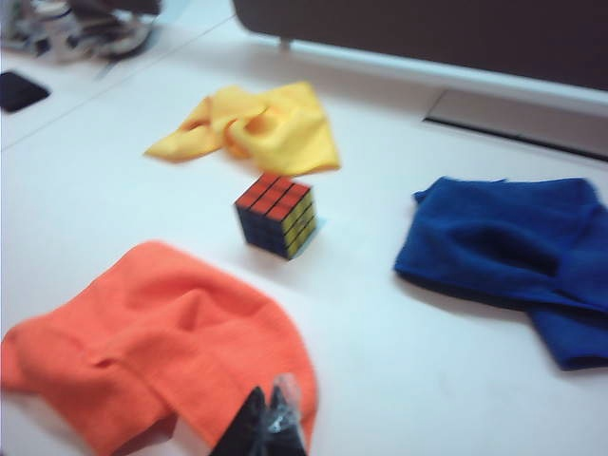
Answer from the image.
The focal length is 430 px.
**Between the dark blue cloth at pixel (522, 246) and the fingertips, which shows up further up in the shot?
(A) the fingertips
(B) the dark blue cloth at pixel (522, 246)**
(B) the dark blue cloth at pixel (522, 246)

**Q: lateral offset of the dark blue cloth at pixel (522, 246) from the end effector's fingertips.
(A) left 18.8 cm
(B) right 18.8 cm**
(B) right 18.8 cm

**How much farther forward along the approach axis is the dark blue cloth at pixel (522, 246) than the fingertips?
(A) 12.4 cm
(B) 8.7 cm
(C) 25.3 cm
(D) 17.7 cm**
(C) 25.3 cm

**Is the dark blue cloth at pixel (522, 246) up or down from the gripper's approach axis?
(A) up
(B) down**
(B) down

